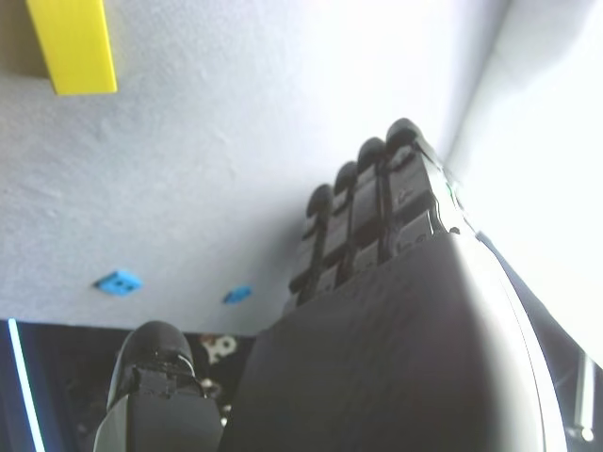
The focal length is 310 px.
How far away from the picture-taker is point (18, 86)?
6.26 inches

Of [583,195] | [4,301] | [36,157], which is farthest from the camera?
[583,195]

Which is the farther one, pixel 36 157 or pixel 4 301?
pixel 4 301

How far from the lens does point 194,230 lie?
1.136 ft

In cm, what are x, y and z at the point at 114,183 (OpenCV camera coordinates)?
(-16.2, -4.5, 24.1)

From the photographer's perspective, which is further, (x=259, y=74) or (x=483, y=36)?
(x=483, y=36)

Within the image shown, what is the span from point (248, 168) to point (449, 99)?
291 mm

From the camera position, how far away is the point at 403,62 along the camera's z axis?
12.31 inches

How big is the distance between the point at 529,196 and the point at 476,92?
185 mm

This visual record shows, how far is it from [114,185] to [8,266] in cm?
11.5

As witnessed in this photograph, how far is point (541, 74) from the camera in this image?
0.356 metres

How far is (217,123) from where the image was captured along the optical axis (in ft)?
0.820

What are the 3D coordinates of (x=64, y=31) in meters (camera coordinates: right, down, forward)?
(-0.119, -0.096, 0.138)

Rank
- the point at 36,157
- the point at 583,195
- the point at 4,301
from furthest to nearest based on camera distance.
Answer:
the point at 583,195
the point at 4,301
the point at 36,157

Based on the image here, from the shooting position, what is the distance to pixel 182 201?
11.75 inches

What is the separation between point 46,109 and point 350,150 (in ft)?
0.946

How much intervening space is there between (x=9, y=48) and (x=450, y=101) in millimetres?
437

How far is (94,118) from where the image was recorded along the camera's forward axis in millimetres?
195

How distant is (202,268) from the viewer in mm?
425

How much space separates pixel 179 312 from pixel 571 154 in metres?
0.602

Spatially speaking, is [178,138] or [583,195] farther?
[583,195]

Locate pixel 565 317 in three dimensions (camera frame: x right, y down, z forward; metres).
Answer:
(0.460, 0.146, 0.581)

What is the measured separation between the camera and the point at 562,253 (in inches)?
19.86
